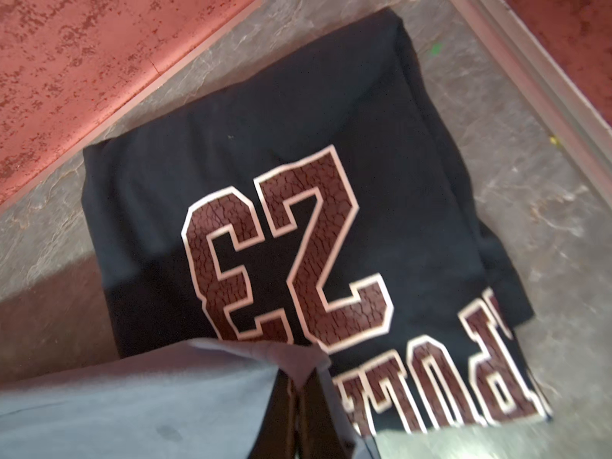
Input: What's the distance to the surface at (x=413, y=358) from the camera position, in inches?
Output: ~5.9 in
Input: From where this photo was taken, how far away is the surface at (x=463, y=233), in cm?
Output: ~14.8 cm
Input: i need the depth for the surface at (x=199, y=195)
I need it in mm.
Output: ~174 mm
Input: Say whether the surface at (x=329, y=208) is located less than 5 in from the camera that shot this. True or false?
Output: False
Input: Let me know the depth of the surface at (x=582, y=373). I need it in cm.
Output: ~15.4 cm
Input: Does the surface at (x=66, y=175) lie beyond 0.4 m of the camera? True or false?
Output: False
